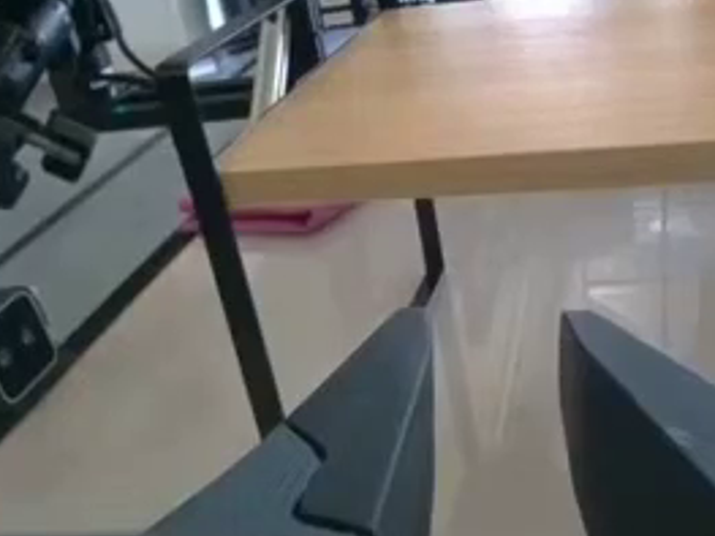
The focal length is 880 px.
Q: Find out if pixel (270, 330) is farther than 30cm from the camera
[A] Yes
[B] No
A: A
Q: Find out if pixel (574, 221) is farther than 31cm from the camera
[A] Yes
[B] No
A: A
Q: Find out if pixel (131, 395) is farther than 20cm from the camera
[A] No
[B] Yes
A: B
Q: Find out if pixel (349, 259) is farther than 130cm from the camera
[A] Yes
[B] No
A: B
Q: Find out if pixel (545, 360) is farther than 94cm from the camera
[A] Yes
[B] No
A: B
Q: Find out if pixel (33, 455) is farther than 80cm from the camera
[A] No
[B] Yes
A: A
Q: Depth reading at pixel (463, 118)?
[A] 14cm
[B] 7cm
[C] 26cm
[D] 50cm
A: C
